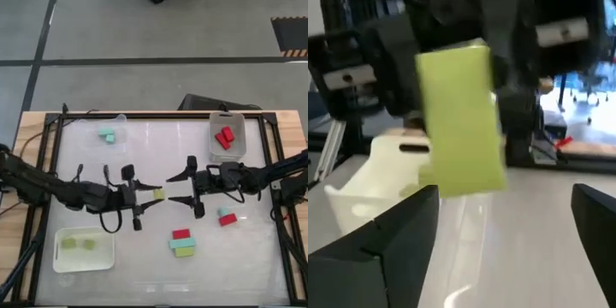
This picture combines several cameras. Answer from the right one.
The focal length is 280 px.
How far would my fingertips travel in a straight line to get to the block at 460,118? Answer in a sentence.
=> From the end effector fingertips to the block at 460,118 it is 38mm.
